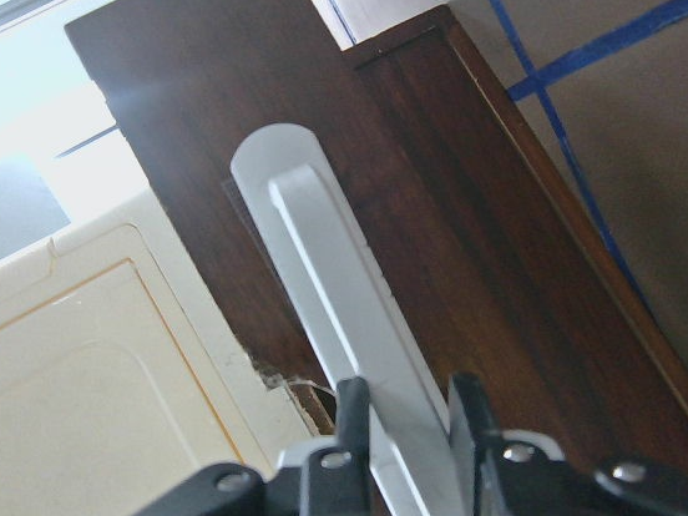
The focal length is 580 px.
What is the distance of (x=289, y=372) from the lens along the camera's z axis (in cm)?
20.9

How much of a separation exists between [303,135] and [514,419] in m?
0.18

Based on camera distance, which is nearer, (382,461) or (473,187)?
(382,461)

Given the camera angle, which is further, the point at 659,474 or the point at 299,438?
the point at 299,438

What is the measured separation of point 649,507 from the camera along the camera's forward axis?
93 millimetres

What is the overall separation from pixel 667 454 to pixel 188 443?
0.26 m

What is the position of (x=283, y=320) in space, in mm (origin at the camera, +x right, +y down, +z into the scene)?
(-22, 23, 212)

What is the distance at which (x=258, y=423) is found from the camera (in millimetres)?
342

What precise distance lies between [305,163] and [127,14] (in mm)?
114

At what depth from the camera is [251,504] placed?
10.1 cm

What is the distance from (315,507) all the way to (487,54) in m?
0.31

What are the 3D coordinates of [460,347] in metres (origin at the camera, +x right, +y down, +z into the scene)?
(0.055, 0.042, 0.273)

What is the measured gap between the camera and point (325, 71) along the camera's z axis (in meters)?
0.23

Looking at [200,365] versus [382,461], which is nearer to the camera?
[382,461]

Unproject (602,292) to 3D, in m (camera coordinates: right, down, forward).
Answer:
(0.132, 0.017, 0.290)

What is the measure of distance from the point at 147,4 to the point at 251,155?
0.331 ft

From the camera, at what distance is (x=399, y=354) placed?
151mm

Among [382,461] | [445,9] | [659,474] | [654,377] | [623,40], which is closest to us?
[659,474]

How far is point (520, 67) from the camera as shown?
12.78 inches

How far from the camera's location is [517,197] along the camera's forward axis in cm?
29.6

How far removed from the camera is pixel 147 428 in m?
0.33

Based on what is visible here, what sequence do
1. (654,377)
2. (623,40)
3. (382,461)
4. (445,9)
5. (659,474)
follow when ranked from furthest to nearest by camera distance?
(445,9) → (654,377) → (623,40) → (382,461) → (659,474)

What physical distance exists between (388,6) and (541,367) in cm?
29.1
